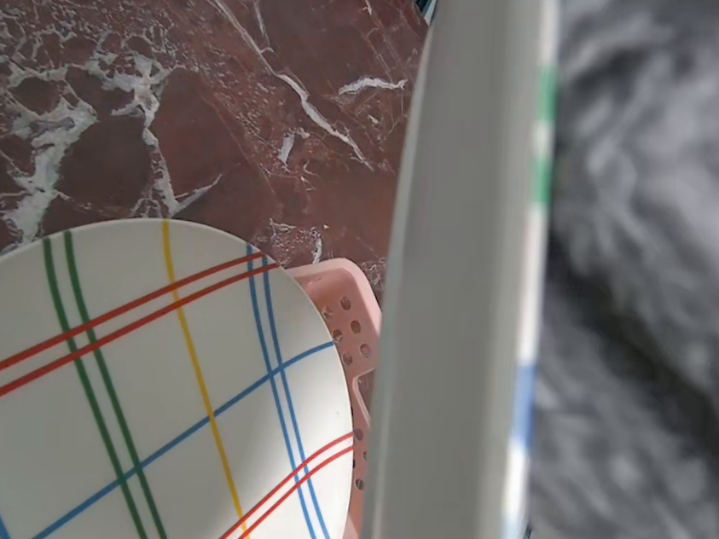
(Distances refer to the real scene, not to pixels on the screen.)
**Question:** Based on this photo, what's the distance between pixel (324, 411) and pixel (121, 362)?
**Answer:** About 12.7 cm.

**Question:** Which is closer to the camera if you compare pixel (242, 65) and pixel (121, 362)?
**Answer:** Pixel (121, 362).

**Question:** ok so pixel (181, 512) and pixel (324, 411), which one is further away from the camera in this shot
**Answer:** Pixel (324, 411).

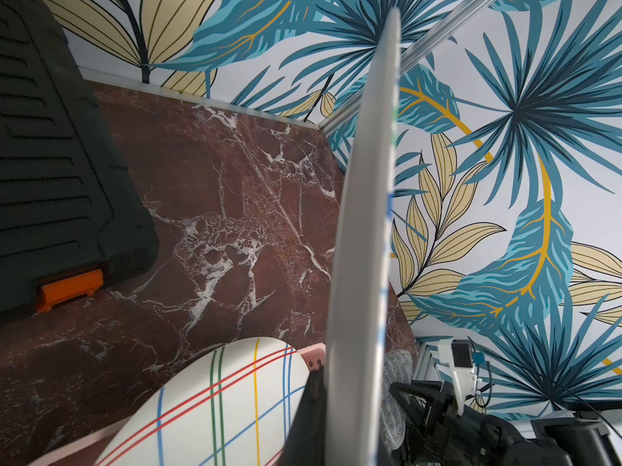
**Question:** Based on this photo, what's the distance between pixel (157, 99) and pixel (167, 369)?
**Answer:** About 36.1 cm.

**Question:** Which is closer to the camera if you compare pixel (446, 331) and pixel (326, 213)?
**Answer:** Pixel (326, 213).

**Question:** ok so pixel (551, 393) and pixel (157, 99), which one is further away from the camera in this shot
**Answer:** Pixel (551, 393).

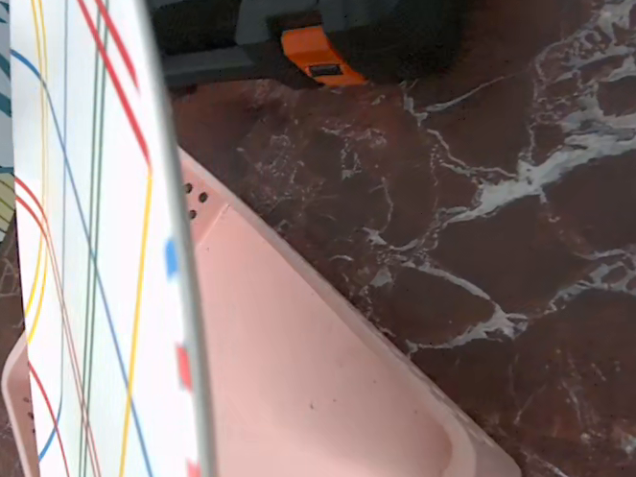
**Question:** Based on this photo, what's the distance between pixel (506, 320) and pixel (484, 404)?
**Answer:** About 4.0 cm.

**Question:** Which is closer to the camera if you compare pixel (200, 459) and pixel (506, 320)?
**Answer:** Pixel (200, 459).

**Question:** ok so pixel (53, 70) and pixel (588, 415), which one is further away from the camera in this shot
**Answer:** Pixel (588, 415).

